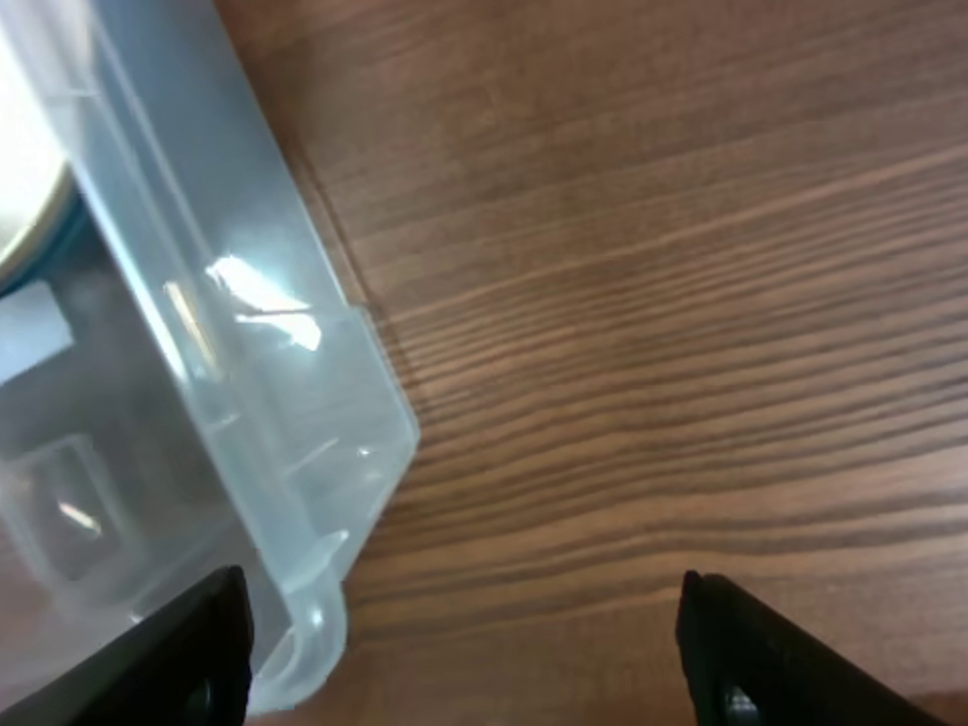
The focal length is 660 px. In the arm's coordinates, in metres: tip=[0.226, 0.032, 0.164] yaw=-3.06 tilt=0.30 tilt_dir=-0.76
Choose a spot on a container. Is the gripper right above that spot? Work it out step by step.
Container: at (140, 426)
Going straight down, the gripper lands at: (574, 361)
Offset right in the image ≈ -0.209 m
Offset up in the image ≈ -0.042 m
Image right, in the arm's axes = (cos(yaw), sin(yaw)) = (cos(-3.06), sin(-3.06)) = (-0.997, -0.082)
Image up, in the arm's axes = (-sin(yaw), cos(yaw)) = (0.082, -0.997)
Move = offset right × image right + offset up × image up = -0.209 × (-0.997, -0.082) + (-0.042) × (0.082, -0.997) = (0.205, 0.059) m
Goal = tip + move = (0.226, 0.032) + (0.205, 0.059) = (0.431, 0.091) m
Distance to move = √(0.205² + 0.059²) = 0.213 m
Lined up (within 0.02 m)? 0.213 ≥ 0.02, so no
